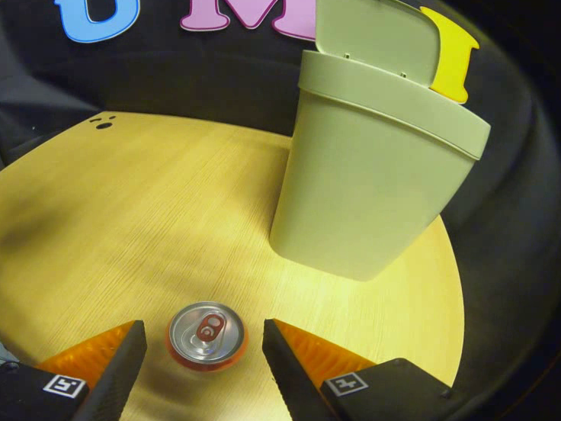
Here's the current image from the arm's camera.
### I'm trying to tell which is farther from the camera, the spot at pixel [171, 80] or the spot at pixel [159, 276].
the spot at pixel [171, 80]

### whether the wood-grain tabletop at [110, 200] is farther from the viewer than the spot at pixel [67, 79]
no

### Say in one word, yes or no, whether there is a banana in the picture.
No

### How far back from the lens is the spot at pixel [67, 290]?
19.7 centimeters

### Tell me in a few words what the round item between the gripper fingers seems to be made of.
Shiny metal, probably aluminum

### Could you tell me how far apart the wood-grain tabletop at [110, 200] and the spot at pixel [67, 79] really are?
67.9 centimeters

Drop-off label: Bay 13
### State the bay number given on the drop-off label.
The drop-off label gives bay 13.

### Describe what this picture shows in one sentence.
A gripper with black and orange fingers is positioned around a drink can on a round wood-grain table, with a pale green bin and colorful letters on a dark backdrop behind it.

